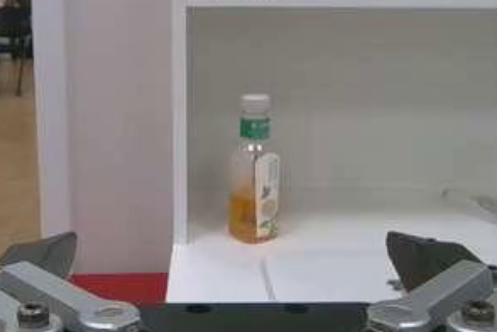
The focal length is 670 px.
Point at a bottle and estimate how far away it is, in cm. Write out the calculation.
Position in the image: (254, 166)
Edges: (253, 243), (257, 94)
Size in the image = sqrt((257 - 253)**2 + (243 - 94)**2) = 149 px
True size ~ 20.6 cm
Distance = focal length * true size / size in the image = 670 * 20.6 / 149 = 92.6 cm
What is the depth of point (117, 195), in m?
1.17
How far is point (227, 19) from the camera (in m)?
1.08
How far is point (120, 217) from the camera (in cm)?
117.5
